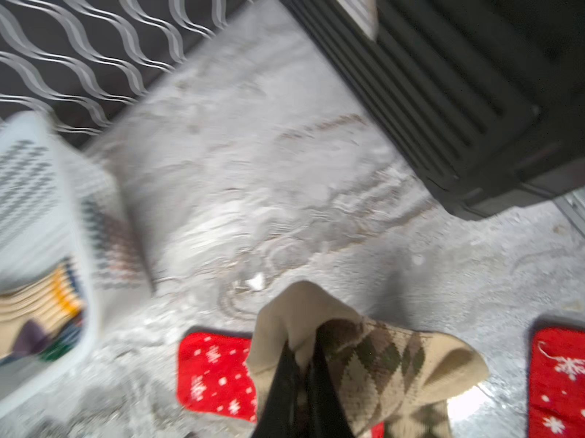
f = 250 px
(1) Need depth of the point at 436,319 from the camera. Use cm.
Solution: roughly 23.2 cm
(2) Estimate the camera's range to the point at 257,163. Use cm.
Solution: roughly 31.2 cm
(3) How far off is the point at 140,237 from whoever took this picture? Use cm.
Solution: roughly 35.1 cm
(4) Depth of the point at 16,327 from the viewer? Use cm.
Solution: roughly 32.5 cm
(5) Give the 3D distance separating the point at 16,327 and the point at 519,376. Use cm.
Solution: roughly 55.3 cm
